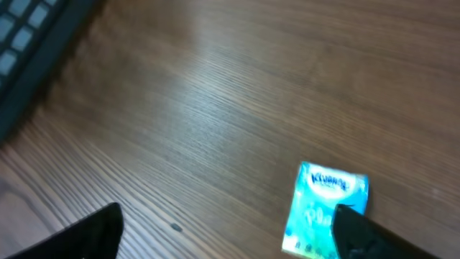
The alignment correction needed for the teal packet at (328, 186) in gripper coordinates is 8.1 cm to the right and 5.0 cm down.
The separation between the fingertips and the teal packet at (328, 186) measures 12.5 cm.
